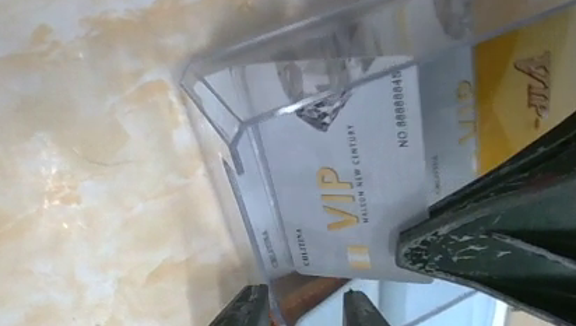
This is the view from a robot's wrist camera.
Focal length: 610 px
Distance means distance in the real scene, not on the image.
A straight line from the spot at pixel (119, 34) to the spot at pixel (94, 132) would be 3.3 centimetres long.
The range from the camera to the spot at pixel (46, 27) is 18.4 centimetres.
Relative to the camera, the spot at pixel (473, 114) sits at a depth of 24.3 centimetres.
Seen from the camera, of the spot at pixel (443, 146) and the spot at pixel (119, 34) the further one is the spot at pixel (443, 146).
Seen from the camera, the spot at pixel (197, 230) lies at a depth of 22.9 centimetres.
